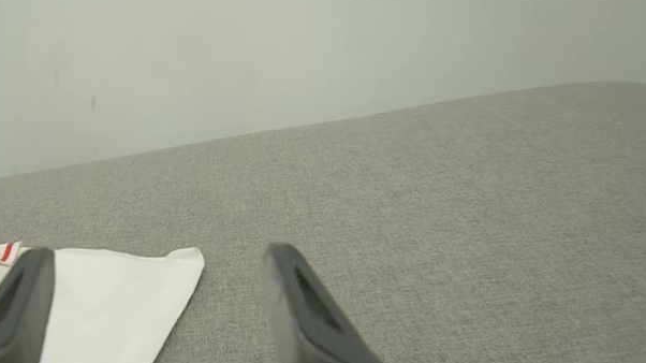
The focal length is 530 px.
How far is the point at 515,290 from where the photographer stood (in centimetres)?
25.0

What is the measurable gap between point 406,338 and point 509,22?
50.0 centimetres

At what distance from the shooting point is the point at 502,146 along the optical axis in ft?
1.25

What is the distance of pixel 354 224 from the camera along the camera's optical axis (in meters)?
0.30

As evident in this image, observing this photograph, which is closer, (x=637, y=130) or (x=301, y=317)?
(x=301, y=317)

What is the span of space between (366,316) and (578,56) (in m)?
0.54

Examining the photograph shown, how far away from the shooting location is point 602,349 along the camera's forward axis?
0.22m

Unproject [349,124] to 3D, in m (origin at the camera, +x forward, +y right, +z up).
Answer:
(0.449, 0.019, 0.045)

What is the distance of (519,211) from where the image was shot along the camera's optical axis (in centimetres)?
30.6

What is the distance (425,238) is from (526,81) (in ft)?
1.45

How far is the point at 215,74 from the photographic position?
0.60 meters

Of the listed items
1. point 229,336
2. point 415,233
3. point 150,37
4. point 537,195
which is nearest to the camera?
point 229,336

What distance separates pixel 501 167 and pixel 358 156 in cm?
8.4

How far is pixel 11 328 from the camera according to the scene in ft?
0.24

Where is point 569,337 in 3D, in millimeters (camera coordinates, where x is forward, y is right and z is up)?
(227, 94, -62)

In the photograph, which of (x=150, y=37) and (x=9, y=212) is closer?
(x=9, y=212)

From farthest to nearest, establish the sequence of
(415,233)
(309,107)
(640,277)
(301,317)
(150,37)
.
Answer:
1. (309,107)
2. (150,37)
3. (415,233)
4. (640,277)
5. (301,317)

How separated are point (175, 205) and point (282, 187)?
0.07m

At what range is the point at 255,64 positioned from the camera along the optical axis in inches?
23.73

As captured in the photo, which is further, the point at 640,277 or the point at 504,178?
the point at 504,178

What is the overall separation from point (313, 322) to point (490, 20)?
0.60 m

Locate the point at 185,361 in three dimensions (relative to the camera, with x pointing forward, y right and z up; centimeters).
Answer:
(21.0, -5.6, -7.6)

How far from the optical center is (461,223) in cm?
29.6
